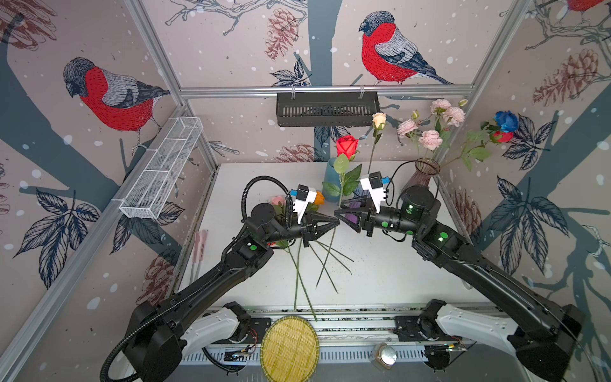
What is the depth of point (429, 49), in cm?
87.6
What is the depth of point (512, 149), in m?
0.775
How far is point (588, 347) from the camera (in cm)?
57.1
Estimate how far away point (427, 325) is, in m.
0.649
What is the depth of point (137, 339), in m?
0.422
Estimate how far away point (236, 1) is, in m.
0.769
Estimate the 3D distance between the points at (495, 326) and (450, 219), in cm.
59.1
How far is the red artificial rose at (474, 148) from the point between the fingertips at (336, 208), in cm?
57.7
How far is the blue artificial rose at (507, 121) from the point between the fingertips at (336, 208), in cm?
61.9
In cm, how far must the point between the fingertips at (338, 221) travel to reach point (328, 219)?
3.2
